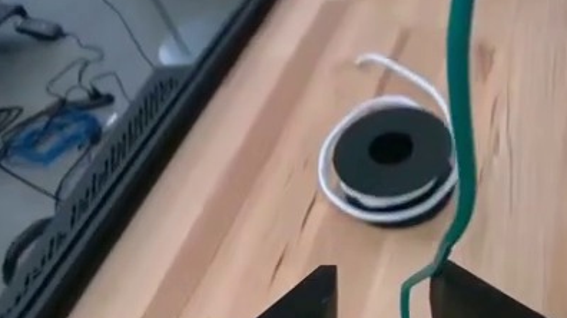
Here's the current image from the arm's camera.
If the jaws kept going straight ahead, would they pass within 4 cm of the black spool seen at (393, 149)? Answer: yep
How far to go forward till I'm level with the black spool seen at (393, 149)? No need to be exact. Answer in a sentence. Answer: It's 17 cm.
